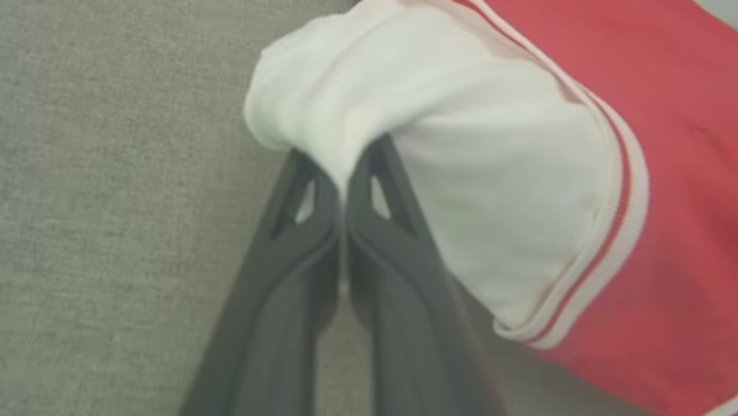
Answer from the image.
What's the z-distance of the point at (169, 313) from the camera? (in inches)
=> 7.9 in.
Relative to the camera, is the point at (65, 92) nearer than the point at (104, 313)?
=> No.
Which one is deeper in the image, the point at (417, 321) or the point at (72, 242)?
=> The point at (72, 242).
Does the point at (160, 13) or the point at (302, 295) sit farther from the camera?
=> The point at (160, 13).
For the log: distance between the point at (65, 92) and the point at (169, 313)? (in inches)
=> 3.7 in.
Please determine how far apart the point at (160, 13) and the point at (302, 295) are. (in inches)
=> 9.2 in.
